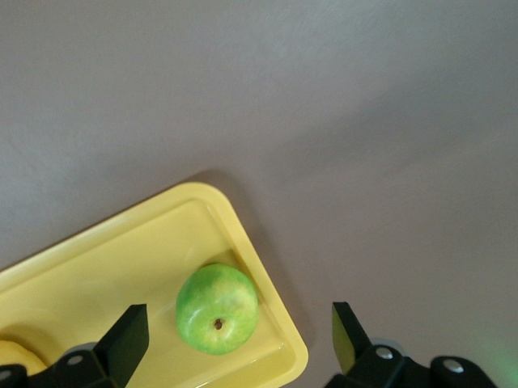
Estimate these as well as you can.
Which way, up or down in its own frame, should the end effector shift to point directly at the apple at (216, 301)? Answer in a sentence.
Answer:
Shift down.
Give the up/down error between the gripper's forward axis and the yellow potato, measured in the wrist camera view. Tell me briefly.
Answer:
Estimate: 4.4 in down.
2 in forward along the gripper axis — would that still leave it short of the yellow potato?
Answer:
yes
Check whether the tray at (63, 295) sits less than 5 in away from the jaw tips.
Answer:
no
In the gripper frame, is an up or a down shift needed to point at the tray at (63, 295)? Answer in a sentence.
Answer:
Go down.
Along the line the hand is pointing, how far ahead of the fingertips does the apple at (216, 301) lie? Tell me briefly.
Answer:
Roughly 4.3 in ahead of the tips.
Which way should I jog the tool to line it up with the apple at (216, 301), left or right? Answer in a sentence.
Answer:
I'd say left.
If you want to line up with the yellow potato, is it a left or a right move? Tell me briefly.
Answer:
From what I can see, left.
